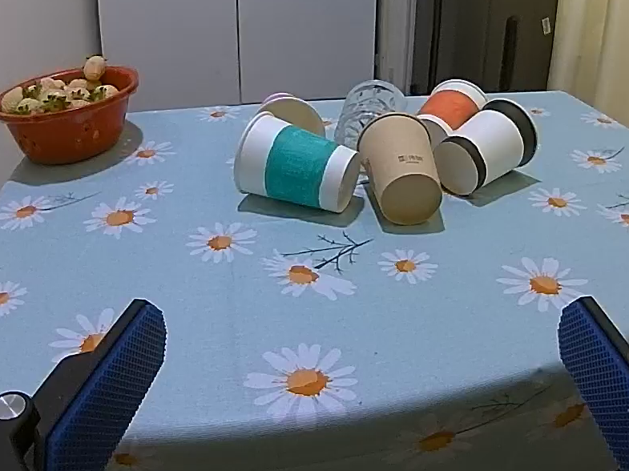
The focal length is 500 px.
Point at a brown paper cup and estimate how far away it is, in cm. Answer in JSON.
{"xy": [396, 149], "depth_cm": 40.9}
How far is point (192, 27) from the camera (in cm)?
161.6
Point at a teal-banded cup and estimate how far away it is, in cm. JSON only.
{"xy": [280, 160], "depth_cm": 39.9}
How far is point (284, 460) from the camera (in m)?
0.235
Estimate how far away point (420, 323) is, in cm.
30.1
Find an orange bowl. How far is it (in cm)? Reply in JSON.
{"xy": [58, 138], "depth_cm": 44.7}
